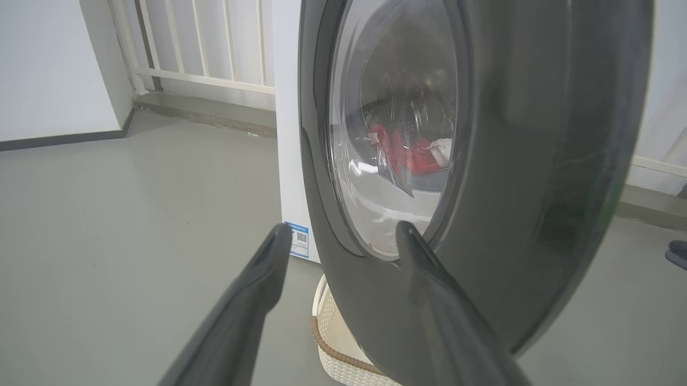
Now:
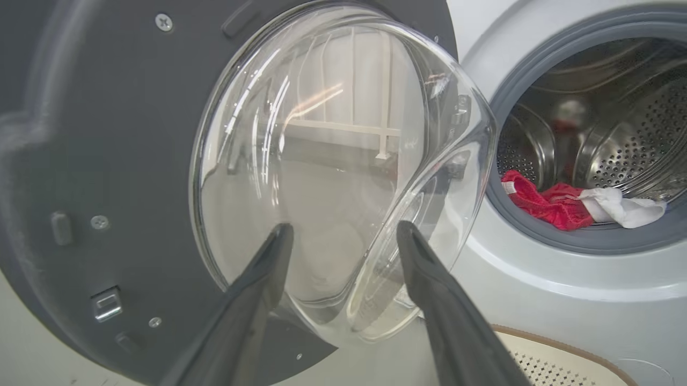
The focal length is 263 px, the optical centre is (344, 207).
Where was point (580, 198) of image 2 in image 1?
[429, 148]
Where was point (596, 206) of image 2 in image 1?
[439, 154]
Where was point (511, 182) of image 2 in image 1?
[374, 133]
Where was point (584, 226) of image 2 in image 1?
[433, 171]
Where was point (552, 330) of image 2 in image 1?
hidden
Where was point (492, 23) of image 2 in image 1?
out of view
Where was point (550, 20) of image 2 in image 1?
out of view
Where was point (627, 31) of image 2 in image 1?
out of view
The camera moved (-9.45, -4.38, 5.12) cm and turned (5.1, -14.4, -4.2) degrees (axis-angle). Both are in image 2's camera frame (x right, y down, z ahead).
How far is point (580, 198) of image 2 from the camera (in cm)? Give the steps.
Match in image 1: (429, 148)
Lens distortion: too large to triangulate
Depth ≈ 44.7 cm
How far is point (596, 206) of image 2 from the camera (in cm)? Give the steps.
Match in image 1: (439, 154)
Lens distortion: too large to triangulate
Depth ≈ 43.1 cm
